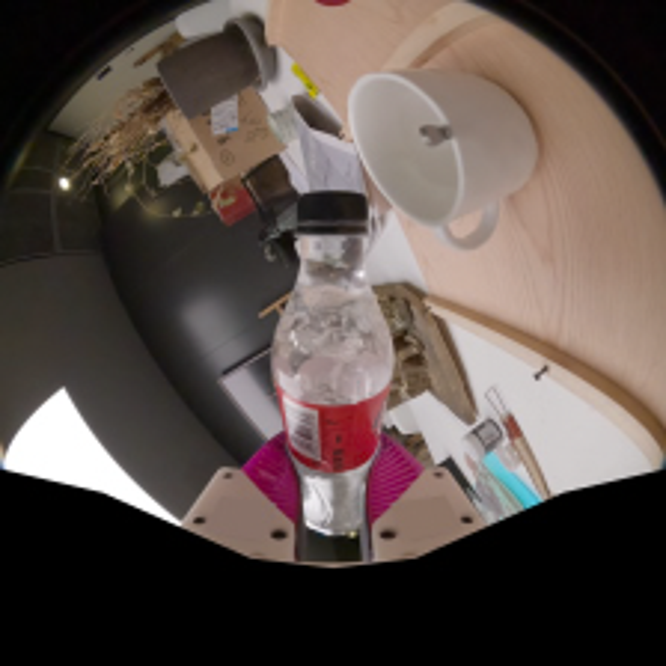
What is the direct line distance between the white cup at (x=447, y=150) and pixel (x=138, y=402)? Use m.
~2.5 m
How far is pixel (x=132, y=370) from me, looking through this camera? Use m.
~1.8 m
